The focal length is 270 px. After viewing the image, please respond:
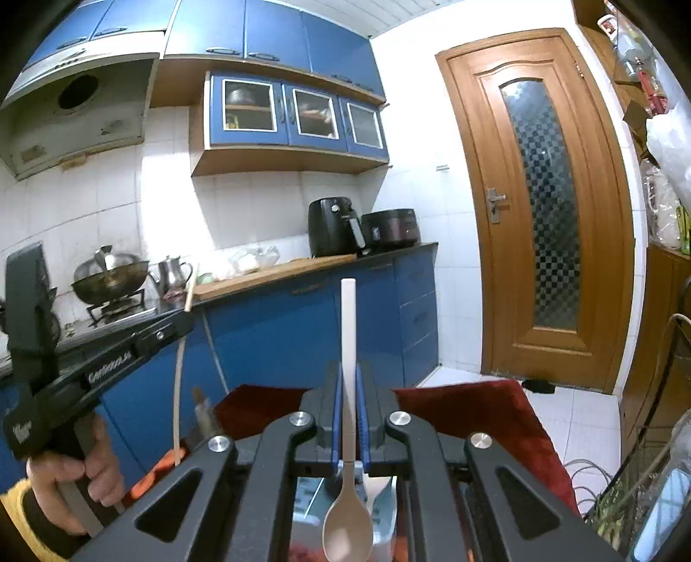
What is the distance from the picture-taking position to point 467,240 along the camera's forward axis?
4.246 ft

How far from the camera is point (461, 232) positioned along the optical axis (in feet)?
4.286

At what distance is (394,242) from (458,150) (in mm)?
633

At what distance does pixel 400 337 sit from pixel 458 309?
428 mm

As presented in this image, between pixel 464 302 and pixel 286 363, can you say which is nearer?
pixel 286 363

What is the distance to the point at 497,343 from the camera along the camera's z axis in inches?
51.23

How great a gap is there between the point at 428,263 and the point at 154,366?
135.3 centimetres

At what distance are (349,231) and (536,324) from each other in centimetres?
107.2

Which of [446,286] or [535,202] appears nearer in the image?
[535,202]

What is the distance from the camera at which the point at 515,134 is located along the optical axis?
90.8 centimetres

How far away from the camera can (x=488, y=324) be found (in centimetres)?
131.3

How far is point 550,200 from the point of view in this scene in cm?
90.6

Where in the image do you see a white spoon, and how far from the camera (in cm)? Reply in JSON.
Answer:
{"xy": [348, 329], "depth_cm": 12.7}

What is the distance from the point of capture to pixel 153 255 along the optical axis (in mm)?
911

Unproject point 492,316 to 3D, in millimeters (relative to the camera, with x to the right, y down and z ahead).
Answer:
(799, 88, 1290)

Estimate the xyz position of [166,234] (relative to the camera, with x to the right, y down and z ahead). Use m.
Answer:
(-0.791, -0.290, 0.944)

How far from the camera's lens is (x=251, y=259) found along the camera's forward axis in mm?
954
